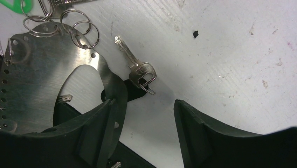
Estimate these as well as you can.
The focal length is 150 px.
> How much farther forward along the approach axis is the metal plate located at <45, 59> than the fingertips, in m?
0.024 metres
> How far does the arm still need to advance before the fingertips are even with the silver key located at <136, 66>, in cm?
2.2 centimetres
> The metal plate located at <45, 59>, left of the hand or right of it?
left
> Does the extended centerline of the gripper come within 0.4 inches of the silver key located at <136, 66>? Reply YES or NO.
NO
